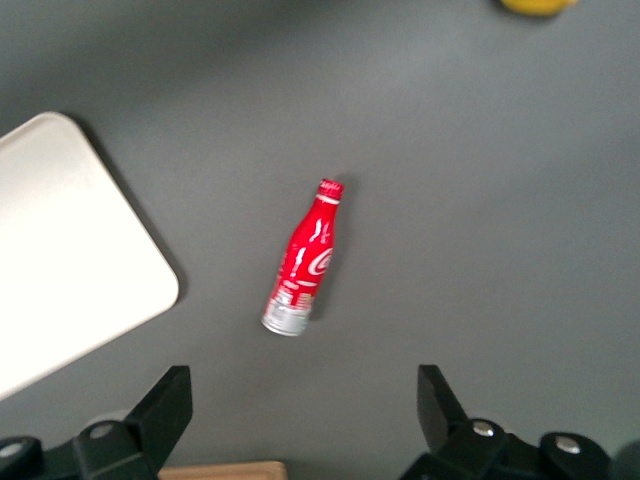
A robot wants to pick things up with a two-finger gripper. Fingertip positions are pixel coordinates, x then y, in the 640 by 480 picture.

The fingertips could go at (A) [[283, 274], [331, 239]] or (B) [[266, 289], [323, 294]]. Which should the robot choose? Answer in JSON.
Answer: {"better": "B", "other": "too_narrow"}

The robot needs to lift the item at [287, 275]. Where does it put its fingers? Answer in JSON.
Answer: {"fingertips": [[278, 247], [335, 266]]}

